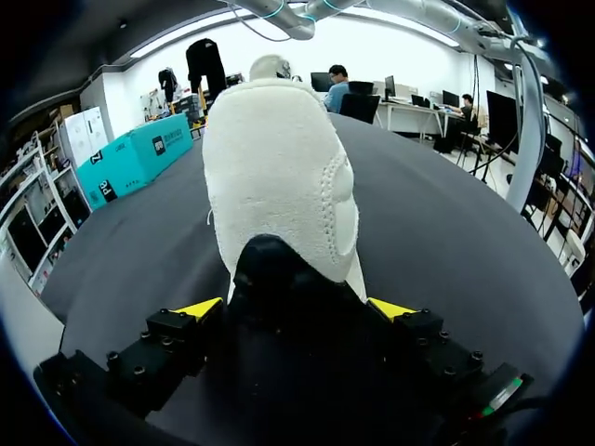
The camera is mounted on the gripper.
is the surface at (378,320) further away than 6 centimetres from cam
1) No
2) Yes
2

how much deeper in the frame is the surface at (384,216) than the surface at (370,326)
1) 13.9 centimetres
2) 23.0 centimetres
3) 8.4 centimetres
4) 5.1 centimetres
3

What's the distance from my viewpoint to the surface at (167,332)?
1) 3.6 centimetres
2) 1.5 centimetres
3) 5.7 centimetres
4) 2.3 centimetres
3

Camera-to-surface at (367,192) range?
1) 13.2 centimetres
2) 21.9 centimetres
2

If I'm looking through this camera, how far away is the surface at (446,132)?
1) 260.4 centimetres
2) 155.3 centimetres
1

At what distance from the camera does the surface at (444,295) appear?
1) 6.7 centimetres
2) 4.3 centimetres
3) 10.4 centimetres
3

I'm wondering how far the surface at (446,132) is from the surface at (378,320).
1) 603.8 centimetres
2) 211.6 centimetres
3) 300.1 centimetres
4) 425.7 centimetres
4

